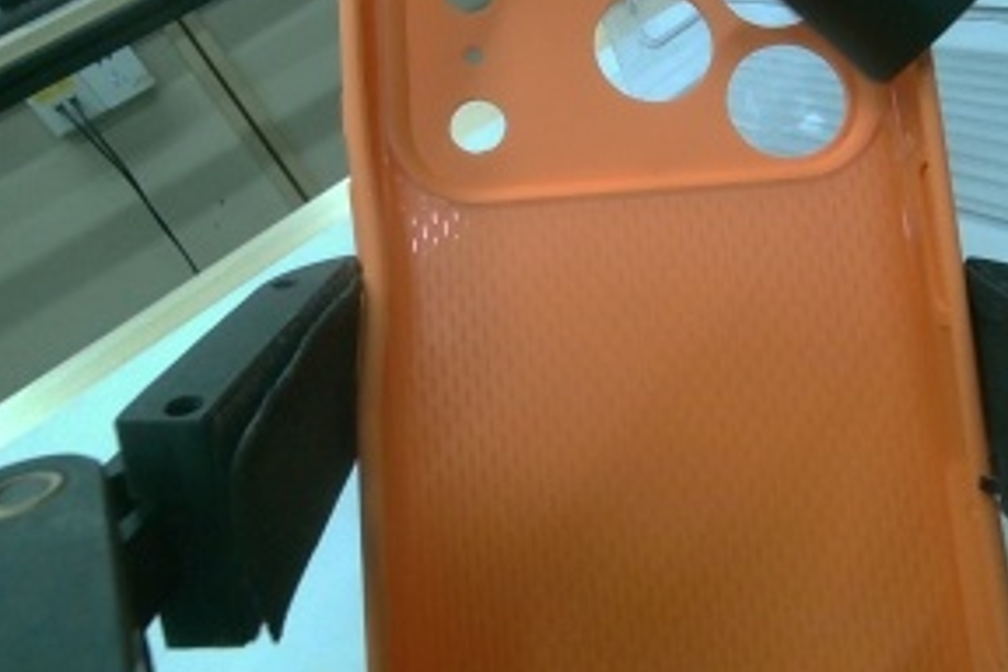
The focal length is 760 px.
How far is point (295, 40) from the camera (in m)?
1.383
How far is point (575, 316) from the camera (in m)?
0.090
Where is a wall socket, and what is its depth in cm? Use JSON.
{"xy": [113, 78], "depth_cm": 121.5}
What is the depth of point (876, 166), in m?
0.091
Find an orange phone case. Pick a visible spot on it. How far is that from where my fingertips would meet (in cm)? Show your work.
Where the fingertips would meet: pixel (655, 299), depth ~ 11.2 cm
Orange phone case: pixel (673, 449), depth ~ 8.7 cm
Forward = object depth - fingertip depth = 8.7 - 11.2 = -2.5 cm
Right of the fingertips ~ 0.0 cm
Down from the fingertips ~ 1.6 cm
Straight-line distance = sqrt(forward**2 + right**2 + down**2) = sqrt((-2.5)**2 + 0.0**2 + 1.6**2) = 3.0 cm
